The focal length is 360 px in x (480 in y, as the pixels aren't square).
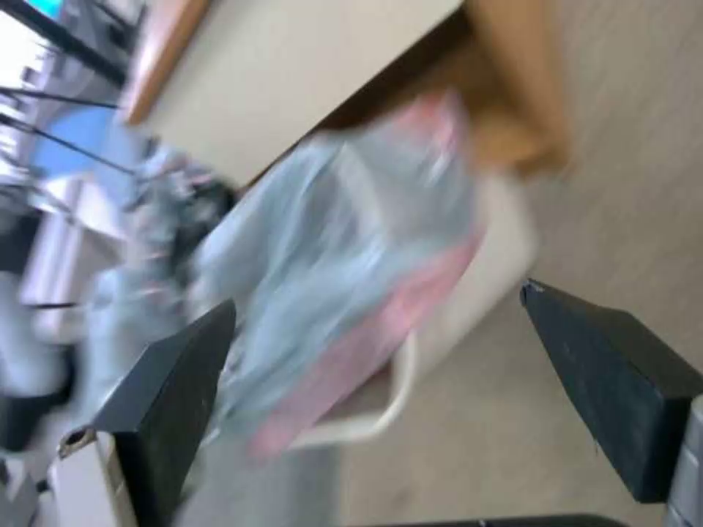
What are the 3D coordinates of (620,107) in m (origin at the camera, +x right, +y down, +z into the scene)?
(0.350, -0.152, 0.457)

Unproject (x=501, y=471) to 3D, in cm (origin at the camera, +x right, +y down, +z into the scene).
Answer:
(19.5, 20.3, 45.6)

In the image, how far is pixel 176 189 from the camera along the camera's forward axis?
1.166 meters

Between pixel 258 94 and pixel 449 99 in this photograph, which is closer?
pixel 258 94

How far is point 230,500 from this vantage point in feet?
2.824

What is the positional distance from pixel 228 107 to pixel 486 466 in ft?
1.577

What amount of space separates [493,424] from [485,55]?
1.344 ft

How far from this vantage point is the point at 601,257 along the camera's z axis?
0.434 m

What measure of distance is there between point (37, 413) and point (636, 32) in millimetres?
1624

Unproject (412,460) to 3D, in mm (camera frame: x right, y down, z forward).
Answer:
(95, 229, 548)

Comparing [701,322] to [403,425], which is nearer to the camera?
[701,322]

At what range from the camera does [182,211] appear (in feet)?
3.760

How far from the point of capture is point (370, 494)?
1.918 feet

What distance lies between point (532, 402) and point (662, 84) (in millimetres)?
334

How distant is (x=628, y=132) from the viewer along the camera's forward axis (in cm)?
44.5

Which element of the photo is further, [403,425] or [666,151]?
[403,425]

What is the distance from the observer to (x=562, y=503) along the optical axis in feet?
1.323

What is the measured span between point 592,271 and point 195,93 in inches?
19.97

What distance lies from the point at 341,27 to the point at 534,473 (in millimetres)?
444

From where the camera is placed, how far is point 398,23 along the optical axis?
353mm

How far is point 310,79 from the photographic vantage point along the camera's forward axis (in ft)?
1.331
